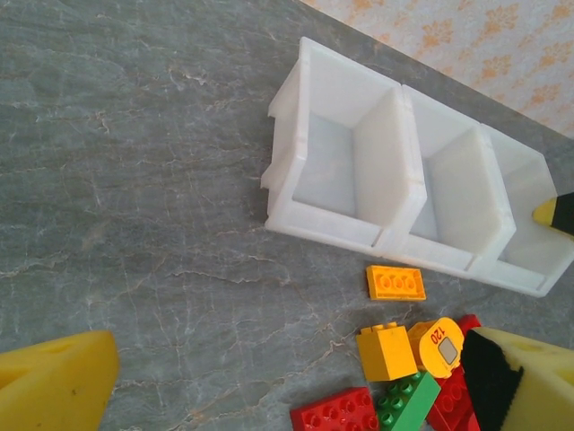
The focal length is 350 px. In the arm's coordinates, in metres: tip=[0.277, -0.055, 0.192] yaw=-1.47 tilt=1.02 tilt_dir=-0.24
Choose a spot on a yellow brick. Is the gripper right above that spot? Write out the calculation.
Yellow brick: at (386, 352)
Where the gripper would land: (162, 378)
Offset right in the image ≈ 0.170 m
Offset up in the image ≈ 0.021 m
Image right, in the arm's axes = (cos(yaw), sin(yaw)) = (cos(-1.47), sin(-1.47)) = (0.101, -0.995)
Image up, in the arm's axes = (-sin(yaw), cos(yaw)) = (0.995, 0.101)
Move = offset right × image right + offset up × image up = 0.170 × (0.101, -0.995) + 0.021 × (0.995, 0.101) = (0.038, -0.167) m
Goal = tip + move = (0.277, -0.055) + (0.038, -0.167) = (0.315, -0.222) m
Length of the move = √(0.038² + (-0.167)²) = 0.171 m
Lined up (within 0.02 m)? 0.171 ≥ 0.02, so no
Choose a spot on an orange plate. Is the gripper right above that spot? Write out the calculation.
Orange plate: at (395, 282)
Where the gripper would land: (162, 378)
Offset right in the image ≈ 0.211 m
Offset up in the image ≈ 0.091 m
Image right, in the arm's axes = (cos(yaw), sin(yaw)) = (cos(-1.47), sin(-1.47)) = (0.101, -0.995)
Image up, in the arm's axes = (-sin(yaw), cos(yaw)) = (0.995, 0.101)
Move = offset right × image right + offset up × image up = 0.211 × (0.101, -0.995) + 0.091 × (0.995, 0.101) = (0.112, -0.201) m
Goal = tip + move = (0.277, -0.055) + (0.112, -0.201) = (0.389, -0.256) m
Length of the move = √(0.112² + (-0.201)²) = 0.230 m
Lined up (within 0.02 m)? 0.230 ≥ 0.02, so no
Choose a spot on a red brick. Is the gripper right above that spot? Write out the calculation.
Red brick: at (334, 413)
Where the gripper would land: (162, 378)
Offset right in the image ≈ 0.123 m
Offset up in the image ≈ -0.023 m
Image right, in the arm's axes = (cos(yaw), sin(yaw)) = (cos(-1.47), sin(-1.47)) = (0.101, -0.995)
Image up, in the arm's axes = (-sin(yaw), cos(yaw)) = (0.995, 0.101)
Move = offset right × image right + offset up × image up = 0.123 × (0.101, -0.995) + (-0.023) × (0.995, 0.101) = (-0.010, -0.125) m
Goal = tip + move = (0.277, -0.055) + (-0.010, -0.125) = (0.267, -0.180) m
Length of the move = √((-0.010)² + (-0.125)²) = 0.125 m
Lined up (within 0.02 m)? 0.125 ≥ 0.02, so no
